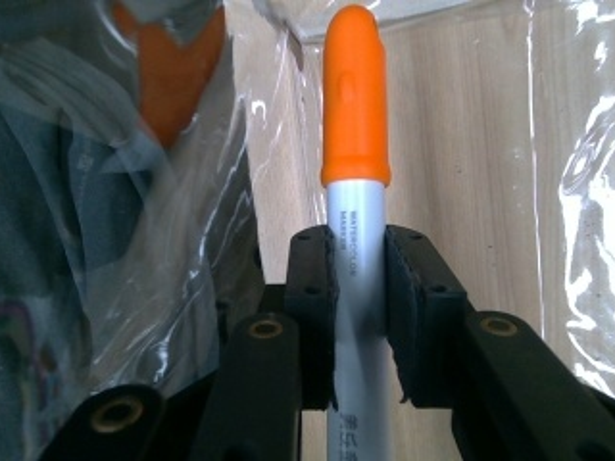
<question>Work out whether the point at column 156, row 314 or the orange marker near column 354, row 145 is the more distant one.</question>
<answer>The point at column 156, row 314.</answer>
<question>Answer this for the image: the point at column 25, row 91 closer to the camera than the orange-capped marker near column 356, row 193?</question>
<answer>No.</answer>
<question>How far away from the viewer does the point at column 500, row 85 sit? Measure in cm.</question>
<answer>17.6 cm.</answer>
